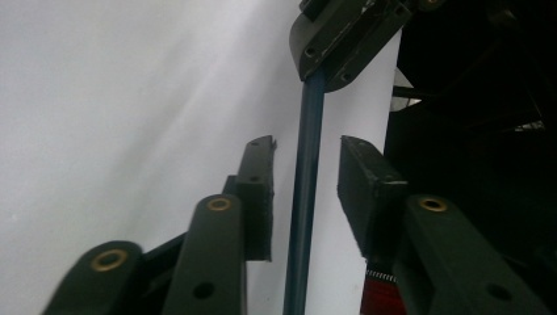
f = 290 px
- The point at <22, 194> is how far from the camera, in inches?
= 4.0
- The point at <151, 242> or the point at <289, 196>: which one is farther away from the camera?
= point at <289, 196>
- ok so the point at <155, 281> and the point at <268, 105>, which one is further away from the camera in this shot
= point at <268, 105>
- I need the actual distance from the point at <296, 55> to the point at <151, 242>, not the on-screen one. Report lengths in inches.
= 3.8
